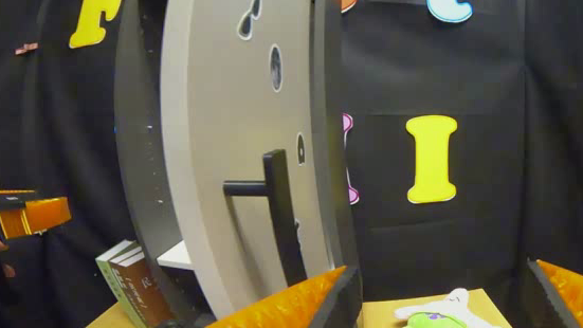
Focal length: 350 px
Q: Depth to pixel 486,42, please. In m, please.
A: 0.94 m
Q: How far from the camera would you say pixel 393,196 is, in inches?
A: 42 in
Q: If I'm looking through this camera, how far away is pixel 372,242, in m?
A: 1.11 m
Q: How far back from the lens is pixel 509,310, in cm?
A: 113 cm
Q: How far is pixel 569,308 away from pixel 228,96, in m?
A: 0.22 m
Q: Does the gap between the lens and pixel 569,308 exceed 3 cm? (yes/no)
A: yes
